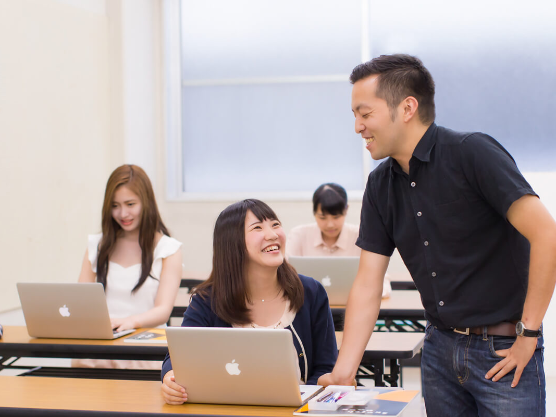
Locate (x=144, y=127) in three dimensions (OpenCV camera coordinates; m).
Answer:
(-1.09, -0.66, 5.12)

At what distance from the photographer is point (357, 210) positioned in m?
4.86

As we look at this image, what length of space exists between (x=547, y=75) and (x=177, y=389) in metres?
4.17

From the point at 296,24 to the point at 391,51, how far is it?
81 cm

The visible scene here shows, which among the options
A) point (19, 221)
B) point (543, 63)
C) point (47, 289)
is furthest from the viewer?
point (543, 63)

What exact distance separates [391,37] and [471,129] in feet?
3.18

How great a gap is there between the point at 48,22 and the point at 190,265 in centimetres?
214

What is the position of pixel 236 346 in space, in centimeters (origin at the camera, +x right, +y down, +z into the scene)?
(-10, 33, 147)

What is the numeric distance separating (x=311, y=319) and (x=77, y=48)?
3166 mm

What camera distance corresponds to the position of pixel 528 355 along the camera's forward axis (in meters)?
1.37

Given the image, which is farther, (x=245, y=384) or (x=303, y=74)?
(x=303, y=74)

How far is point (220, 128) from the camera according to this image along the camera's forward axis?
5.29 meters

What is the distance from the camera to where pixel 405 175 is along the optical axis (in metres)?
1.57

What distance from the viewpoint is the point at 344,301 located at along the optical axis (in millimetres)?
3067

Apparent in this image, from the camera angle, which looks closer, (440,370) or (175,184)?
(440,370)

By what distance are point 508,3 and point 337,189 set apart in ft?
7.63

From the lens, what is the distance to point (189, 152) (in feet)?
17.7

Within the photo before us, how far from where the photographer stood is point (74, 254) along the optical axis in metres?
4.26

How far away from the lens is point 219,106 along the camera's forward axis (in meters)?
5.29

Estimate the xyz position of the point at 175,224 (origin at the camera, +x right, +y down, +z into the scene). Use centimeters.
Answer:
(-85, 13, 520)

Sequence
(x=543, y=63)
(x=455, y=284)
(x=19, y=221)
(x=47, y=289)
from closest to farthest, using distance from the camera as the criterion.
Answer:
(x=455, y=284)
(x=47, y=289)
(x=19, y=221)
(x=543, y=63)

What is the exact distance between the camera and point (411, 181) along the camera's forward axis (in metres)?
1.55
